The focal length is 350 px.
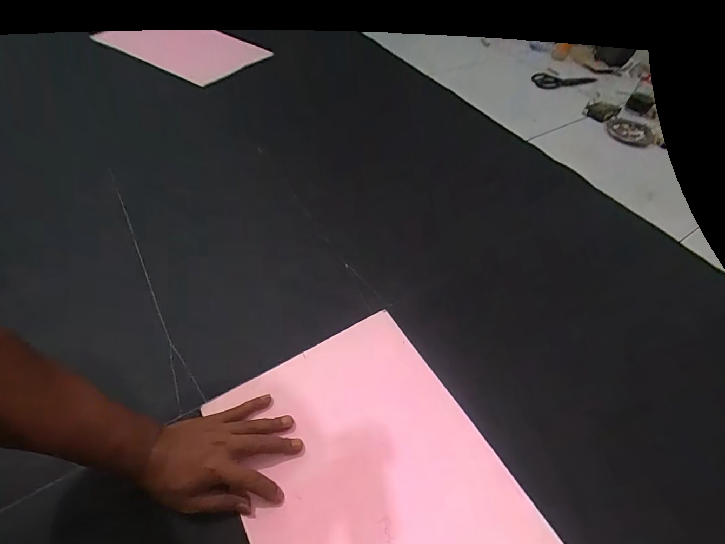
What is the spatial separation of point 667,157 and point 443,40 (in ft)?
2.036

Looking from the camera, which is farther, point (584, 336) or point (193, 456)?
point (584, 336)

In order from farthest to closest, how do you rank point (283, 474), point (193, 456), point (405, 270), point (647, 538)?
1. point (647, 538)
2. point (405, 270)
3. point (283, 474)
4. point (193, 456)

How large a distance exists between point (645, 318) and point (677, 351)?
0.275ft

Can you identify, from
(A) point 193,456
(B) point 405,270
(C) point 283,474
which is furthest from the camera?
(B) point 405,270

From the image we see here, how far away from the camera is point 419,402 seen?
0.469 metres

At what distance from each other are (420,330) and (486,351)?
14.1cm

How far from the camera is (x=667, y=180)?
2.666 ft

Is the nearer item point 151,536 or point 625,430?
point 151,536

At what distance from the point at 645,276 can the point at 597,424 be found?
0.946 ft

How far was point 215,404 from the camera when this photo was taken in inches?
17.34

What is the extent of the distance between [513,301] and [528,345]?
0.103 meters

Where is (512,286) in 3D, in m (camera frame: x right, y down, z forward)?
(0.262, 0.025, 0.602)

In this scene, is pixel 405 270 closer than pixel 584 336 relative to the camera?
Yes

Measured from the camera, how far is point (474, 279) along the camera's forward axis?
0.574 meters

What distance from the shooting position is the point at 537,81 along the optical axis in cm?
102.7

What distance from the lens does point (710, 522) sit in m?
0.573

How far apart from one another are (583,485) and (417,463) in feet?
1.440

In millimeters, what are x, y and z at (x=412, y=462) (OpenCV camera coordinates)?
(62, 231, 421)

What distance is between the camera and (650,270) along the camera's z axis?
60.9cm

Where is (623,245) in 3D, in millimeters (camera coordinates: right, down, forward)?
(451, -45, 598)

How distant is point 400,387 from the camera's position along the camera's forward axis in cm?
47.9

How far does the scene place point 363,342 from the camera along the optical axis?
50.9cm
